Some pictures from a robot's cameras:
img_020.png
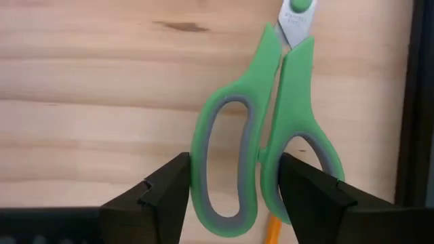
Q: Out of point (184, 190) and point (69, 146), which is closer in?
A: point (184, 190)
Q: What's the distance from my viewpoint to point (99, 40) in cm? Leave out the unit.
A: 13.8
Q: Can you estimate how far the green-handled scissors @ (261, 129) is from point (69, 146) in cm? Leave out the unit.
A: 12.3
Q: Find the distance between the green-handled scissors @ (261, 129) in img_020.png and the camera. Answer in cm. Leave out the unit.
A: 10.2
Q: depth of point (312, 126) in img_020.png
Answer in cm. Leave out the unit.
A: 10.1
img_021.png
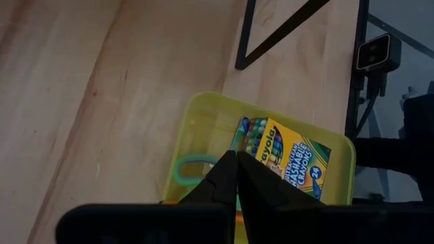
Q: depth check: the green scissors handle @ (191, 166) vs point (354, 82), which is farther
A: point (354, 82)
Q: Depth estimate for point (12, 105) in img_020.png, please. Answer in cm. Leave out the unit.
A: 14.4
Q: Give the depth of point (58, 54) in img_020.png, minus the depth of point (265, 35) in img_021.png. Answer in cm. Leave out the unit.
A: -16.0
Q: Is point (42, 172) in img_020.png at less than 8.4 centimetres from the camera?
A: No.
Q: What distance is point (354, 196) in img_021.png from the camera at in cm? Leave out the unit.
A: 31.0
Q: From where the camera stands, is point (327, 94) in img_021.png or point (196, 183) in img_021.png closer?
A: point (196, 183) in img_021.png
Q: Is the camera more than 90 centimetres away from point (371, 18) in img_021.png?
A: No.
